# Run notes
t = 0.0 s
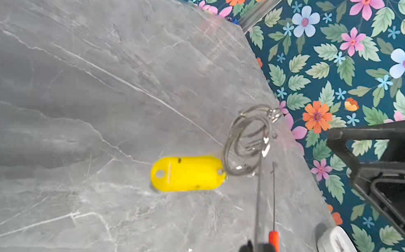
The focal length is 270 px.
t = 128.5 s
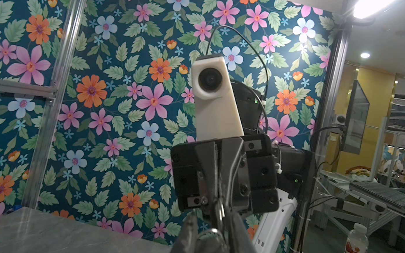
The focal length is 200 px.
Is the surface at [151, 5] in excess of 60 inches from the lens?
no
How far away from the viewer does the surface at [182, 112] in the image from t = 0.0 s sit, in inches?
19.5
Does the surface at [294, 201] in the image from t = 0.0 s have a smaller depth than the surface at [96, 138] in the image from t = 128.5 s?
yes
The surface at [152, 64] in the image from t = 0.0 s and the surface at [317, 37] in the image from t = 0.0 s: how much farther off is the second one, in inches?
9.0
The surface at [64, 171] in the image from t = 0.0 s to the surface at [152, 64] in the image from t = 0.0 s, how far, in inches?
9.0
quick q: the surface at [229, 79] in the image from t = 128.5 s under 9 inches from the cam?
yes
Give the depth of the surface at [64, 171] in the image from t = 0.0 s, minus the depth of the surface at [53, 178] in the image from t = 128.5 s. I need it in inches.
-18.6
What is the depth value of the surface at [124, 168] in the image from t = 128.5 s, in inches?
31.3
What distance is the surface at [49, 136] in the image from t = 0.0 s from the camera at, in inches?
13.6
